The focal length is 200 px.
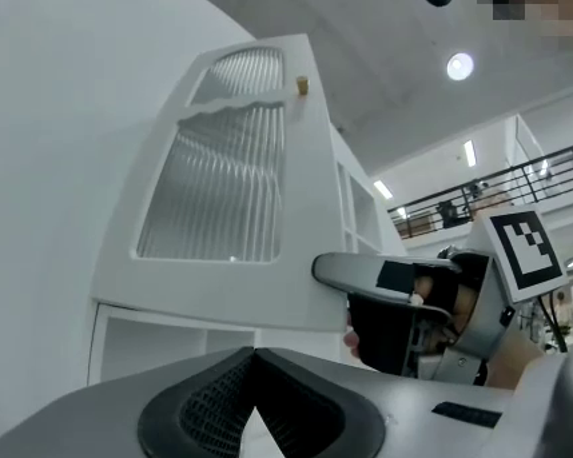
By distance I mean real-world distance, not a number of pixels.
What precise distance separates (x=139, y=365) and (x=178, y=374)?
0.463m

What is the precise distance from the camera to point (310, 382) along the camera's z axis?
0.065 metres

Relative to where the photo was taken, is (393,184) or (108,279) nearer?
(108,279)

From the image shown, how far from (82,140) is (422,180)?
6.557 metres

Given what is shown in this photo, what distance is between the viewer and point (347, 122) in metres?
4.696

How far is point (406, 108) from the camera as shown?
13.853ft

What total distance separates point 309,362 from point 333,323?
75 millimetres

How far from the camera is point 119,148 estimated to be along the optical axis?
45.0 centimetres

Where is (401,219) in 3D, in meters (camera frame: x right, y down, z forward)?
(2.584, -0.242, 4.398)

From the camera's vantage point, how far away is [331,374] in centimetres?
7.1

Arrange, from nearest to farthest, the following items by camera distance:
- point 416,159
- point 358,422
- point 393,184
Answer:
point 358,422 → point 416,159 → point 393,184

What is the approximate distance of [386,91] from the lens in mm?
4074

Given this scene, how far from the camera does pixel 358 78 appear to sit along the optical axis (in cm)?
390.5

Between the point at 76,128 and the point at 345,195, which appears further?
the point at 345,195

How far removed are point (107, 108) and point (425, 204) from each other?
533.2 centimetres

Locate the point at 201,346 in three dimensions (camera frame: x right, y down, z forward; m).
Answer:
(-0.217, 0.310, 0.443)

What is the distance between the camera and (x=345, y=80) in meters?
3.959

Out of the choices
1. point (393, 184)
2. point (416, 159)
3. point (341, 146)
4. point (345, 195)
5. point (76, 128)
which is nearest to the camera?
point (76, 128)

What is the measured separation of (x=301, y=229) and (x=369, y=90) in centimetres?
533.9

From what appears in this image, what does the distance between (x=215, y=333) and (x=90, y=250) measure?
0.376 meters

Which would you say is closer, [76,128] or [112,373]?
[112,373]

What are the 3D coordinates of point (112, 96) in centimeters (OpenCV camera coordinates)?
(-54.1, -46.3, 45.8)

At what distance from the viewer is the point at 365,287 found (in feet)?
0.437
